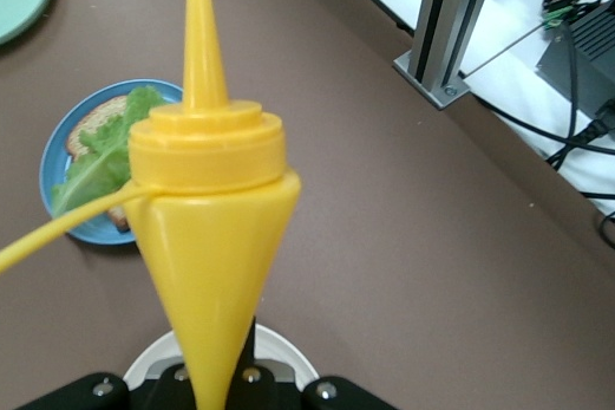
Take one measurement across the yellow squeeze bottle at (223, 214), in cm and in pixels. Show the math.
Real size ≈ 3.9 cm
Edges: (137, 241), (299, 191)
Apparent size = √((299 − 137)² + (241 − 191)²) = 170 px
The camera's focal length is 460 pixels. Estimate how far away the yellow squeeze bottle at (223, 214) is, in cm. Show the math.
Distance = focal length × real size / apparent size = 460 × 3.9 / 170 = 10.6 cm
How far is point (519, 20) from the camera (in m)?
0.53
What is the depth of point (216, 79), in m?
0.10
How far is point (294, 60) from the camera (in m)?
0.55
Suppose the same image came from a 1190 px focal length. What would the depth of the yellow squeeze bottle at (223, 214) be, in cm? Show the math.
Distance = focal length × real size / apparent size = 1190 × 3.9 / 170 = 27.3 cm
